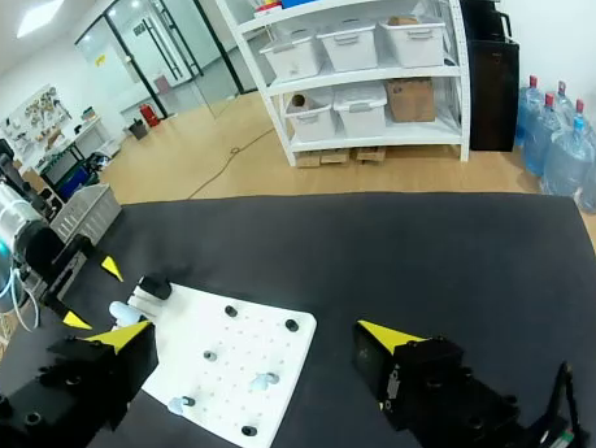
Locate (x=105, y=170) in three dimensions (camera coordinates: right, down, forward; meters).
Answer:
(-2.758, -0.806, 3.233)

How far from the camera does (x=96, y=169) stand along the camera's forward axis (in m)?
3.156

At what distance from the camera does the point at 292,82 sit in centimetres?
136.0

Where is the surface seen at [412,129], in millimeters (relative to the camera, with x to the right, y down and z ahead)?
(689, -558, 1468)

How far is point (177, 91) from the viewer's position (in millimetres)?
3483

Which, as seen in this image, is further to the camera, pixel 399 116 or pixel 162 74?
pixel 162 74

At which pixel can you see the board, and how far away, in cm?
[256,348], 27.3 cm

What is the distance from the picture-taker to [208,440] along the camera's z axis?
20.9 cm

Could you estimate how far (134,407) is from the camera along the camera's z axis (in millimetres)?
248

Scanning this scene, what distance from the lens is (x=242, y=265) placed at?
0.367m

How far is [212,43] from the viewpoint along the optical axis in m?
2.824

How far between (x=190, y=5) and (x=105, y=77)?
2020 mm

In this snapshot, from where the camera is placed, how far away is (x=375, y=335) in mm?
91

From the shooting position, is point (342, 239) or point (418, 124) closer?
point (342, 239)

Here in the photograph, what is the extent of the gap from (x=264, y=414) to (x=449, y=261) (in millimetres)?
255

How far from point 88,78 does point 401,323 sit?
508.0 centimetres

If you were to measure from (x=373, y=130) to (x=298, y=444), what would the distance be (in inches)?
61.29

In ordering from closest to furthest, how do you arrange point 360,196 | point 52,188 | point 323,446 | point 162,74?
point 323,446, point 360,196, point 52,188, point 162,74
